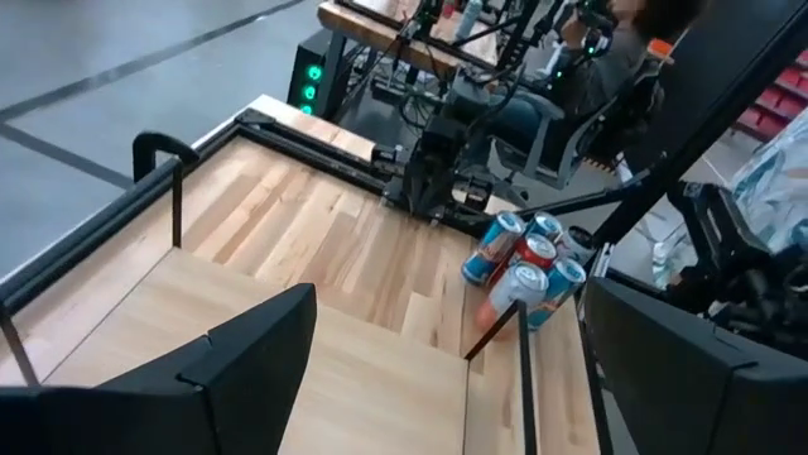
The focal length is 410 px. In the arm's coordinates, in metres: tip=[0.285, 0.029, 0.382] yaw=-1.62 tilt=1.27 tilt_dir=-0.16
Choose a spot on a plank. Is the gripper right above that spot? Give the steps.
Plank: pixel (366, 379)
Spot straight below the gripper: below the image
Gap right in the image ~ 0.064 m
Gap up in the image ~ 0.194 m
Image right, in the arm's axes = (cos(yaw), sin(yaw)) = (cos(-1.62), sin(-1.62)) = (-0.049, -0.999)
Image up, in the arm's axes = (-sin(yaw), cos(yaw)) = (0.999, -0.049)
Move = gap right * image right + gap up * image up = 0.064 * (-0.049, -0.999) + 0.194 * (0.999, -0.049) = (0.191, -0.073) m
Goal = tip + move = (0.285, 0.029) + (0.191, -0.073) = (0.476, -0.044) m
Length of the move = sqrt(0.191**2 + (-0.073)**2) = 0.204 m
Lined up (within 0.02 m)? 0.204 >= 0.02, so no
